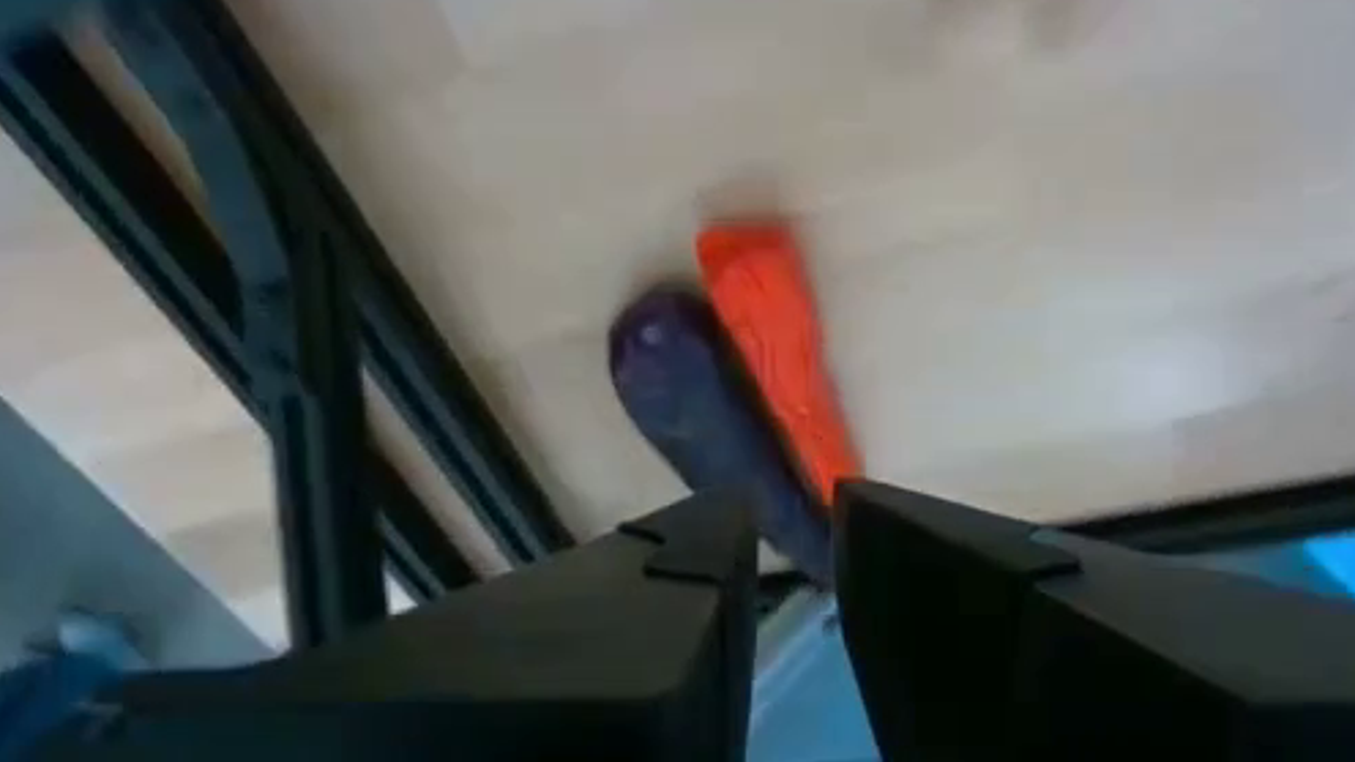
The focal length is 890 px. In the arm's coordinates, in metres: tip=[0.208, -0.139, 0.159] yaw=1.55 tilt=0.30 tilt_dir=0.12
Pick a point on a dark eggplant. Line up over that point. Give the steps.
Dark eggplant: at (687, 391)
Spot straight below the gripper: (709, 73)
Offset right in the image ≈ -0.008 m
Offset up in the image ≈ -0.093 m
Image right, in the arm's axes = (cos(yaw), sin(yaw)) = (cos(1.55), sin(1.55)) = (0.021, 1.000)
Image up, in the arm's axes = (-sin(yaw), cos(yaw)) = (-1.000, 0.021)
Move = offset right × image right + offset up × image up = -0.008 × (0.021, 1.000) + (-0.093) × (-1.000, 0.021) = (0.093, -0.010) m
Target = tip + move = (0.208, -0.139) + (0.093, -0.010) = (0.301, -0.149) m
Distance to move = √(0.093² + (-0.010)²) = 0.094 m
Already lined up (within 0.02 m)? 0.094 ≥ 0.02, so no
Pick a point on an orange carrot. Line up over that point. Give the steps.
Orange carrot: at (774, 364)
Spot straight below the gripper: (709, 73)
Offset right in the image ≈ 0.020 m
Offset up in the image ≈ -0.088 m
Image right, in the arm's axes = (cos(yaw), sin(yaw)) = (cos(1.55), sin(1.55)) = (0.021, 1.000)
Image up, in the arm's axes = (-sin(yaw), cos(yaw)) = (-1.000, 0.021)
Move = offset right × image right + offset up × image up = 0.020 × (0.021, 1.000) + (-0.088) × (-1.000, 0.021) = (0.088, 0.018) m
Target = tip + move = (0.208, -0.139) + (0.088, 0.018) = (0.296, -0.121) m
Distance to move = √(0.088² + 0.018²) = 0.090 m
Already lined up (within 0.02 m)? 0.090 ≥ 0.02, so no
